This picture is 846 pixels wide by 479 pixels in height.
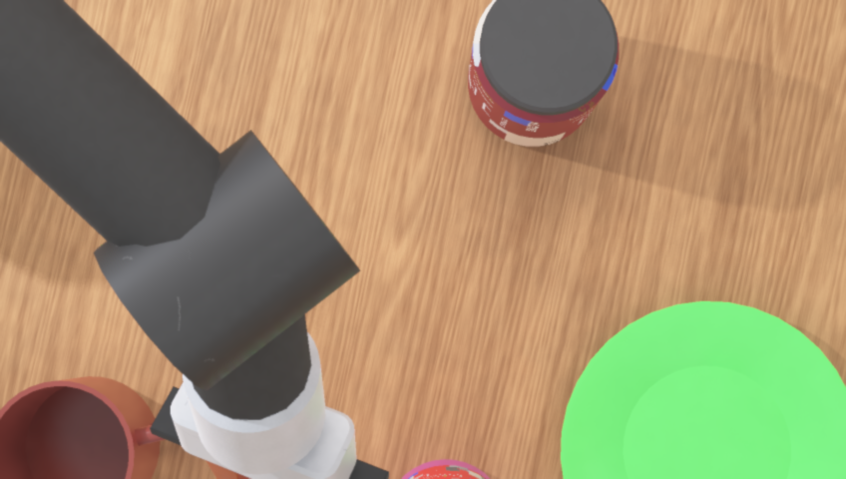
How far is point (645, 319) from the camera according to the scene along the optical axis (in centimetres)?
89.1

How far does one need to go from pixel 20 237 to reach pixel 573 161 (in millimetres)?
348

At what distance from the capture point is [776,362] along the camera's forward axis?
0.90m

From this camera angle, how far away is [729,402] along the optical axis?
900mm

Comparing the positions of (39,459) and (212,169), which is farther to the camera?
(39,459)

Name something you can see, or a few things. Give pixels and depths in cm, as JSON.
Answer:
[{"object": "mug", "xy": [78, 432], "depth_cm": 89.9}]

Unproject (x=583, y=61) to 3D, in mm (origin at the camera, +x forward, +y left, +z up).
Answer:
(788, -86, 96)

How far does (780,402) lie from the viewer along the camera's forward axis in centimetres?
89.9

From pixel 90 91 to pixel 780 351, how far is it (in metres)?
0.60

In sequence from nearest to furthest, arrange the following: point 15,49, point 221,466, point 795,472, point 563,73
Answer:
point 15,49 < point 221,466 < point 563,73 < point 795,472

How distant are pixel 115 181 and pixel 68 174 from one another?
0.043ft

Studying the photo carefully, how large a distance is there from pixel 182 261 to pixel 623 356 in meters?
0.53

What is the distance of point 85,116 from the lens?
1.294 feet

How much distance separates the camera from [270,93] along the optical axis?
36.08 inches

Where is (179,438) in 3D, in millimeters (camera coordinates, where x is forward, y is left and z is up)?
(551, 92, -75)

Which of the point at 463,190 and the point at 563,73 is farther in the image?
the point at 463,190

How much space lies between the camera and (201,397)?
1.576ft

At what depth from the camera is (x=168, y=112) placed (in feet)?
1.34
